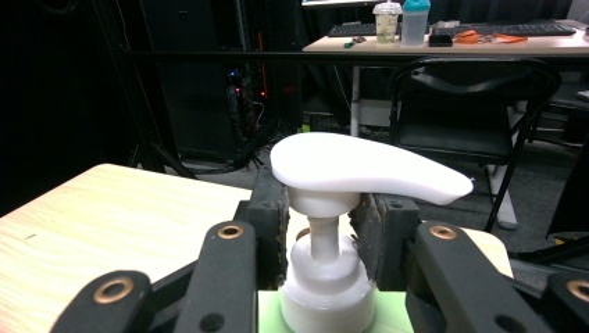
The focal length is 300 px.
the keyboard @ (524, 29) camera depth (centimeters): 104.4
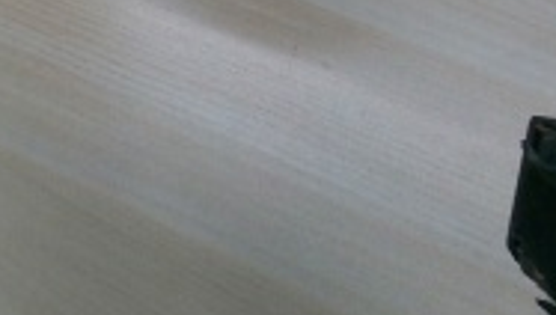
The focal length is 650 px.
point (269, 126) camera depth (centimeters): 18.6
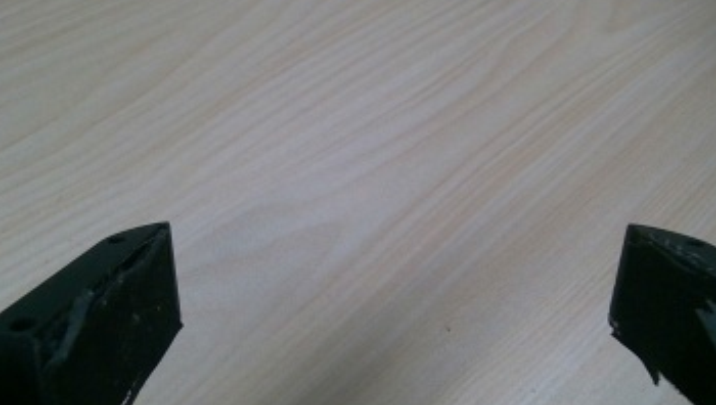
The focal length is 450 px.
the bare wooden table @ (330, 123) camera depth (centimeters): 21.2
